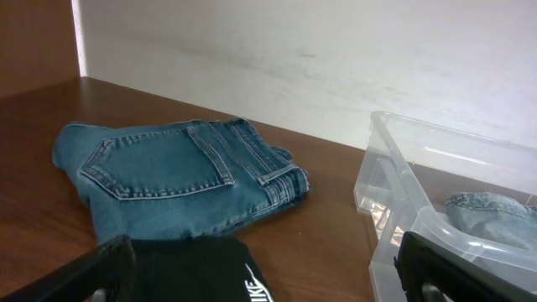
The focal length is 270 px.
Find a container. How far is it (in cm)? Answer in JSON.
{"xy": [430, 162], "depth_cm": 42.6}
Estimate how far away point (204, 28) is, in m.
0.573
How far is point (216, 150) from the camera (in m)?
0.380
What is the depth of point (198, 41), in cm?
58.7
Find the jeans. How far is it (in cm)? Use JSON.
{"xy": [179, 180], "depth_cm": 31.1}
